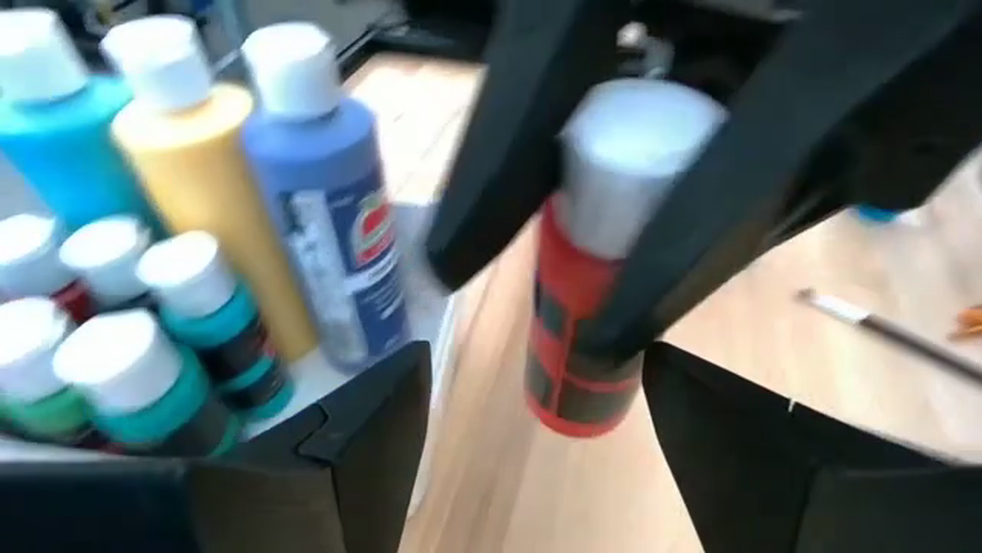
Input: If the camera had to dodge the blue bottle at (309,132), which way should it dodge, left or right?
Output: Right.
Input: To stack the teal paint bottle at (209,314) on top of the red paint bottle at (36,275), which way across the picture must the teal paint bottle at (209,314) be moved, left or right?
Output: Left.
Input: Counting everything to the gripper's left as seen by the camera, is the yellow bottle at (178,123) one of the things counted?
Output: Yes.
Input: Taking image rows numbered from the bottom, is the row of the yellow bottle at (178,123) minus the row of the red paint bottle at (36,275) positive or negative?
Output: Positive.
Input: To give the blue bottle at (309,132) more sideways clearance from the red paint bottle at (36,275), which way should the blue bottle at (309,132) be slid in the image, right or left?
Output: Right.
